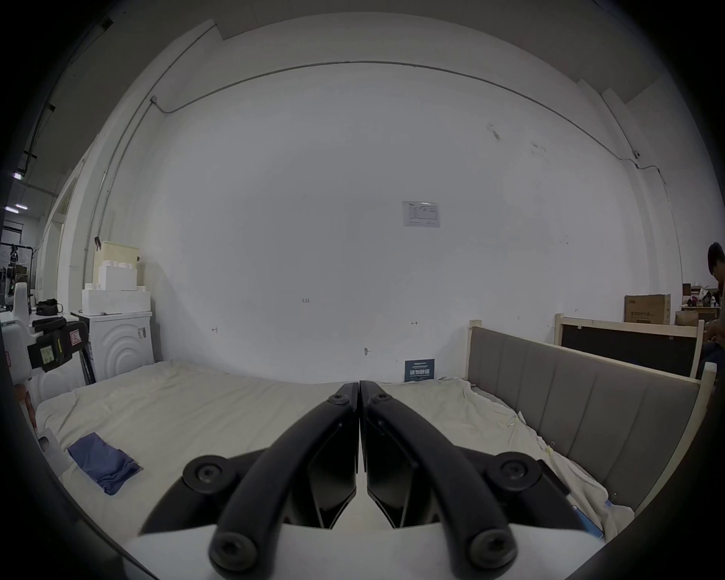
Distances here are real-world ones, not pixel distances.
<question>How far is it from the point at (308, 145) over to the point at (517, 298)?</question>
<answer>I get 1728 mm.</answer>
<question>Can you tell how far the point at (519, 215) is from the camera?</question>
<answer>1185 mm from the camera.</answer>
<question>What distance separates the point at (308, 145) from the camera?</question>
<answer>Estimated at 1215 mm.</answer>
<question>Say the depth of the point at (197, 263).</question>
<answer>Approximately 1186 mm.</answer>
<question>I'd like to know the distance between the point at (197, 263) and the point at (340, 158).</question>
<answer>Just about 1194 mm.</answer>
